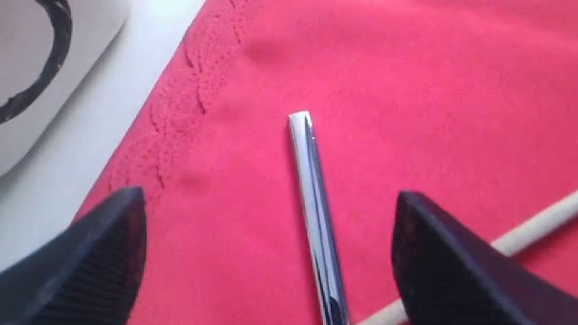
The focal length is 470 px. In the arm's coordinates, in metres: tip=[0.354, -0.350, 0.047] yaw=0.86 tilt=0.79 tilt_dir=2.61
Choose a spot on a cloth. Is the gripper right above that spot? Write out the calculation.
Cloth: at (426, 44)
Going straight down, the gripper lands at: (304, 251)
Gap right in the picture: about 0.055 m
Gap up in the picture: about 0.086 m
Picture right, in the arm's axes = (cos(yaw), sin(yaw)) = (cos(0.86), sin(0.86)) = (0.652, 0.758)
Picture up, in the arm's axes = (-sin(yaw), cos(yaw)) = (-0.758, 0.652)
Move = gap right * picture right + gap up * picture up = 0.055 * (0.652, 0.758) + 0.086 * (-0.758, 0.652) = (-0.029, 0.098) m
Goal = tip + move = (0.354, -0.350) + (-0.029, 0.098) = (0.325, -0.252) m
Length of the move = sqrt((-0.029)^2 + 0.098^2) = 0.102 m
Lined up (within 0.02 m)? 0.102 >= 0.02, so no
